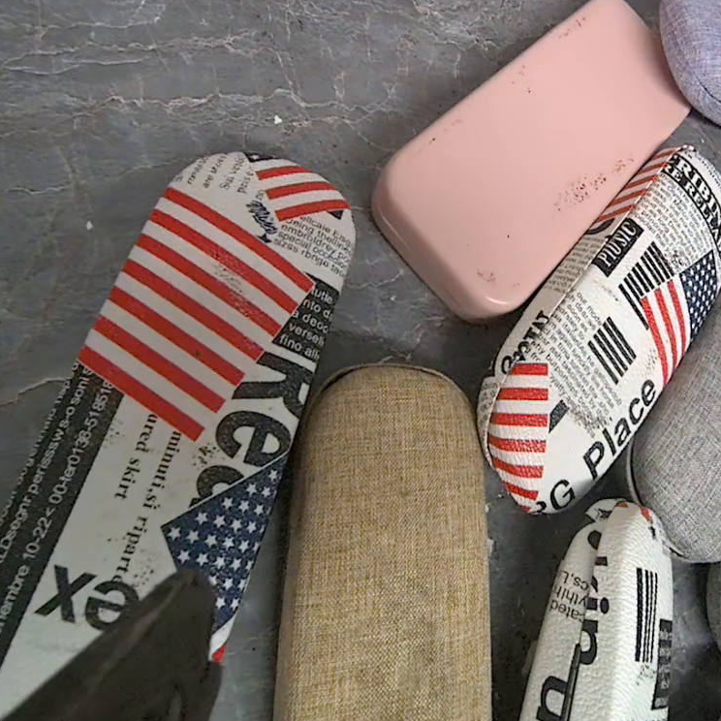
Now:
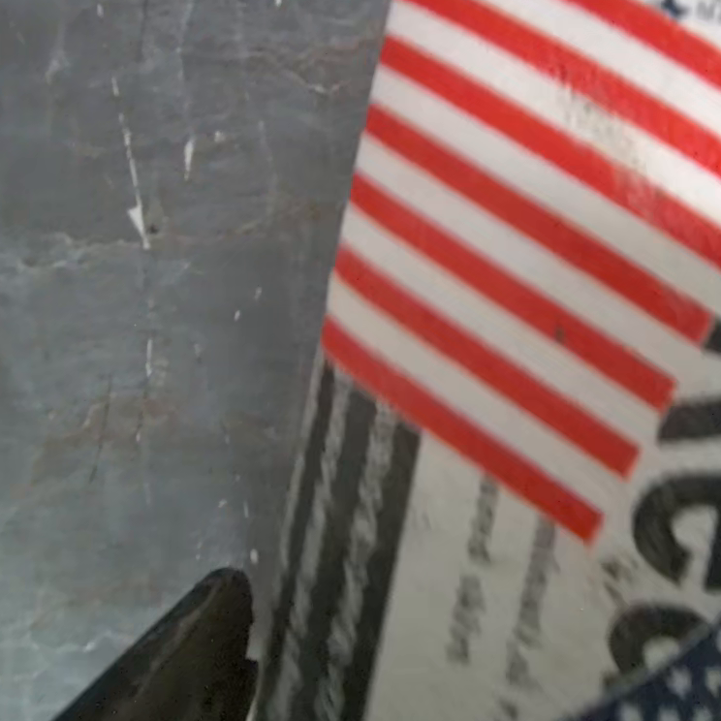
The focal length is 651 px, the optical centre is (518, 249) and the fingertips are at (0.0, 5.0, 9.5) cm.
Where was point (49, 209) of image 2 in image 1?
out of view
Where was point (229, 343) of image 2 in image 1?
out of view
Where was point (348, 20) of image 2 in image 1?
[17, 104]
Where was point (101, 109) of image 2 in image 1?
out of view
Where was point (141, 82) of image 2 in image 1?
out of view
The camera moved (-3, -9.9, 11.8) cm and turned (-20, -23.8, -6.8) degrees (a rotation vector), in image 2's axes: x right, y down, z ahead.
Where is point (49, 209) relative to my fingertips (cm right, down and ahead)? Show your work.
In image 1: out of view, so can't triangulate
Estimated depth ≈ 10.3 cm
Right of the camera = (x - centre x) × depth / focal length = (49 - 518) × 10.3 / 651 = -7.4 cm
Down from the camera = (y - centre y) × depth / focal length = (209 - 249) × 10.3 / 651 = -0.6 cm
From the fingertips = (right, down, depth) - fingertips = (-7.4, -0.6, 10.3) - (0.0, 5.0, 9.5) = (-7.4, -5.6, 0.8) cm
Is that point where the fingertips would close? no
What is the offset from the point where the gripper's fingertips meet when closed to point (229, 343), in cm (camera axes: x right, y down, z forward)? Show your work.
In image 1: out of view, so can't triangulate
Estimated depth ≈ 10.6 cm
Right of the camera = (x - centre x) × depth / focal length = (229 - 518) × 10.6 / 651 = -4.7 cm
Down from the camera = (y - centre y) × depth / focal length = (343 - 249) × 10.6 / 651 = 1.5 cm
From the fingertips = (right, down, depth) - fingertips = (-4.7, 1.5, 10.6) - (0.0, 5.0, 9.5) = (-4.7, -3.5, 1.1) cm
Is that point where the fingertips would close? no
